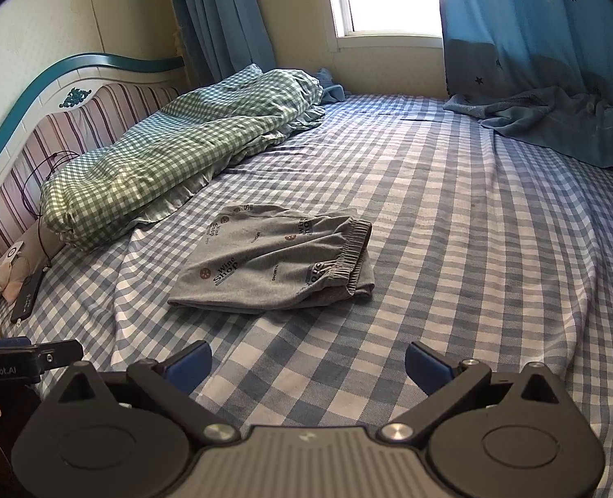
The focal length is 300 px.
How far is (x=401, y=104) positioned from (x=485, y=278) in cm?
93.2

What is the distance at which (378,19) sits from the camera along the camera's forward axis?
1.10 m

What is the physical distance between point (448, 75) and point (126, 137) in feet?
3.96

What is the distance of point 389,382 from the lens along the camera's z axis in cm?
28.3

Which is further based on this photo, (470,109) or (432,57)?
(432,57)

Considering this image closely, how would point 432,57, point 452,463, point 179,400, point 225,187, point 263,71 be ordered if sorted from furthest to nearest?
point 263,71, point 432,57, point 225,187, point 179,400, point 452,463

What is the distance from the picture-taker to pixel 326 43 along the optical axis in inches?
46.10

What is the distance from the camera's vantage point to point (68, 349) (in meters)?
0.16

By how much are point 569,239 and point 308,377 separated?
495 millimetres

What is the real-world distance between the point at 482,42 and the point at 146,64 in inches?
61.07

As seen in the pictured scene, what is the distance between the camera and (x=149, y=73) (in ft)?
3.98

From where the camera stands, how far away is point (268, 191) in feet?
2.14

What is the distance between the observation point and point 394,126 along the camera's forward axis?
0.87m

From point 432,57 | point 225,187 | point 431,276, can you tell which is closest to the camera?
point 431,276

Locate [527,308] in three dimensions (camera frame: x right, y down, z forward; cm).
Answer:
(28.6, 7.1, 31.2)

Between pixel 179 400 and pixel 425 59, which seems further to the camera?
pixel 425 59

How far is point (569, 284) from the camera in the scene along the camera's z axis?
320 millimetres

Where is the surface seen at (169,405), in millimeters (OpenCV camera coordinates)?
(-34, 38, 62)

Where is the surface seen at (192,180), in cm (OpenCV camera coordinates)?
(-28.2, -17.2, 70.7)

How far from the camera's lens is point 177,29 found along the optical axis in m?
1.27

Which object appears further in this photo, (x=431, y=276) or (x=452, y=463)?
(x=431, y=276)

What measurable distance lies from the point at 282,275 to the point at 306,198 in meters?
0.24

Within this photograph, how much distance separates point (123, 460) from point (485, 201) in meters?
0.61
